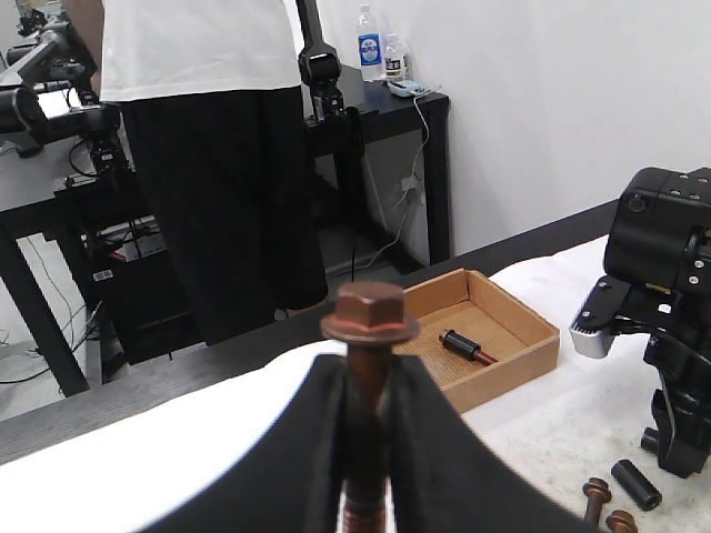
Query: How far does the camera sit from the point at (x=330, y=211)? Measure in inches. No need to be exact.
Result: I'd estimate 98in.
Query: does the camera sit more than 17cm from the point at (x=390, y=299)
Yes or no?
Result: no
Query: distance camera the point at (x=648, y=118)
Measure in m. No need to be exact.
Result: About 0.93m from the camera.
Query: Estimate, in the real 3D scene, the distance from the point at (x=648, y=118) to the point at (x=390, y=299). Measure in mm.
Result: Estimated: 977mm.
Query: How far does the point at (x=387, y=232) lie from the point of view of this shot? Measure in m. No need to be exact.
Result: 2.23m from the camera.
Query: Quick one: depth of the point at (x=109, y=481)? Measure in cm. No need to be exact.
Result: Depth: 49cm.
